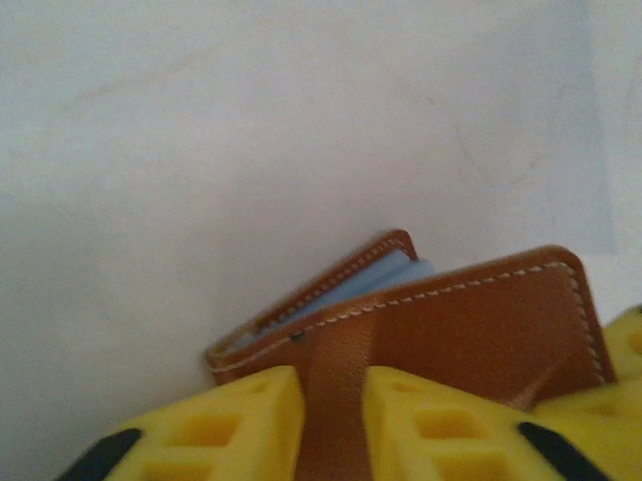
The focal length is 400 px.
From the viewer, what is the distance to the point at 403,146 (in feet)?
0.444

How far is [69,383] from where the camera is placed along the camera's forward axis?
75mm

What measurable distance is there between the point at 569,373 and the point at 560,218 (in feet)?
0.486

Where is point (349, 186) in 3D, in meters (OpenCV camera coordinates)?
(0.008, -0.016, 0.120)

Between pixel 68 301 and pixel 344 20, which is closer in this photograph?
pixel 68 301

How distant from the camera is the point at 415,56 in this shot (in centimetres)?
14.2

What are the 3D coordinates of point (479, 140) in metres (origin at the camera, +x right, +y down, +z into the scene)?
(0.067, -0.042, 0.165)

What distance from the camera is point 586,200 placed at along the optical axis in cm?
23.2

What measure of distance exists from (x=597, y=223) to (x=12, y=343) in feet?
0.937

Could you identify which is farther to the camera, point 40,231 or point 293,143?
point 293,143

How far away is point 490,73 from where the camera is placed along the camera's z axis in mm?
172

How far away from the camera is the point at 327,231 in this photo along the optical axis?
0.373 ft

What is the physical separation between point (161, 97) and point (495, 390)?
0.100m

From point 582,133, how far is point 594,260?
76 millimetres

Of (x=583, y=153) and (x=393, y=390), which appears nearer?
(x=393, y=390)

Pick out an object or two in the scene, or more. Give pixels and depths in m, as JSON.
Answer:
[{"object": "leather strap", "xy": [336, 346], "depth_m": 0.091}]

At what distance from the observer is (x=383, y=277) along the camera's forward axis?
0.378 ft

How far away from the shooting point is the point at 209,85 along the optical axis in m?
0.094
